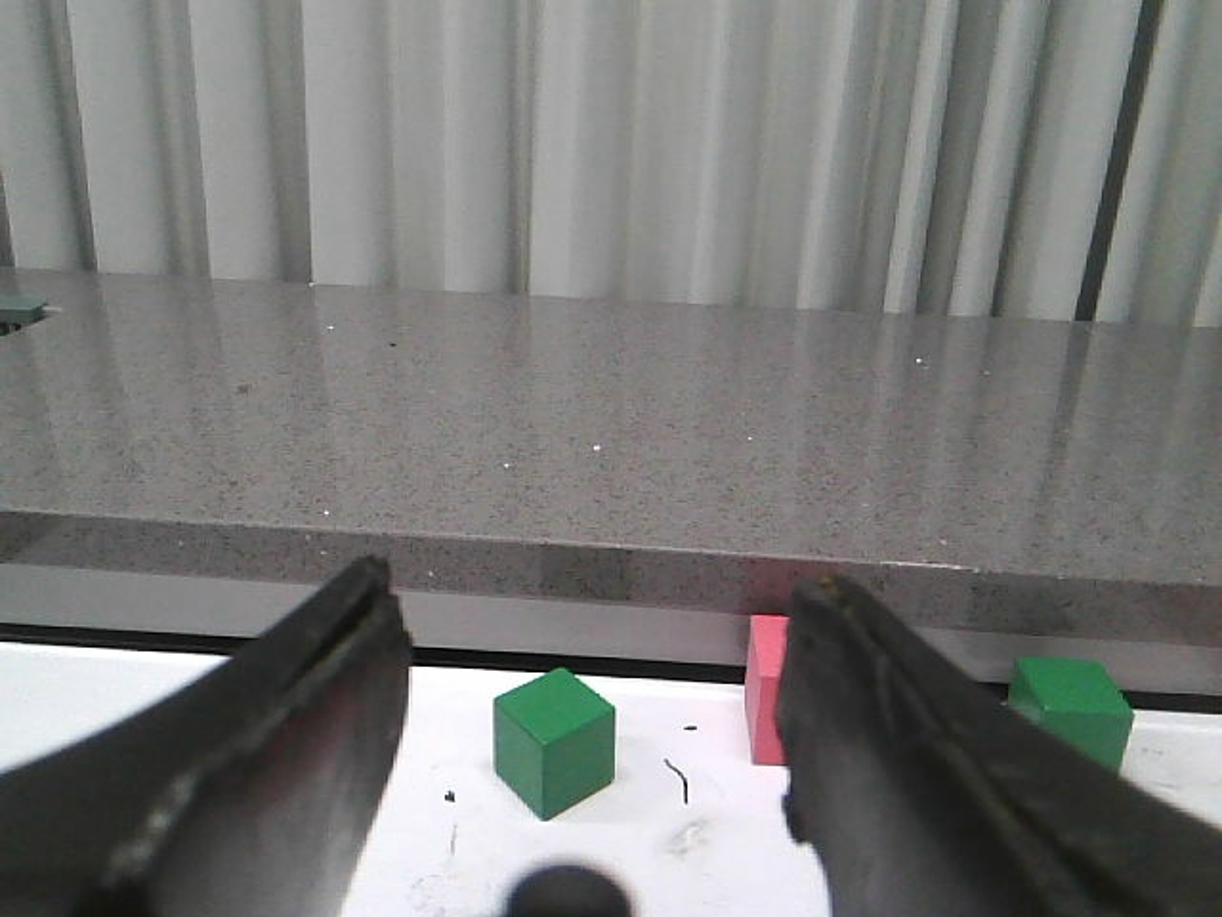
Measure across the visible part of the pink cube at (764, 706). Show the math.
Actual span ≈ 8.2 cm
Edges: (763, 763), (767, 616)
Span in the image = √((767 − 763)² + (763 − 616)²) = 147 px
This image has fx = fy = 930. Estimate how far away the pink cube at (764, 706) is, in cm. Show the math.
Depth = focal length × actual span ÷ span in the image = 930 × 8.2 ÷ 147 = 51.9 cm
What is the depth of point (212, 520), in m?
0.593
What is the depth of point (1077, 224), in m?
1.108
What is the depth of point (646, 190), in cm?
115.6
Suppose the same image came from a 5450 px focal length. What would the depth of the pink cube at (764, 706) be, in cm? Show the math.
Depth = focal length × actual span ÷ span in the image = 5450 × 8.2 ÷ 147 = 304.0 cm
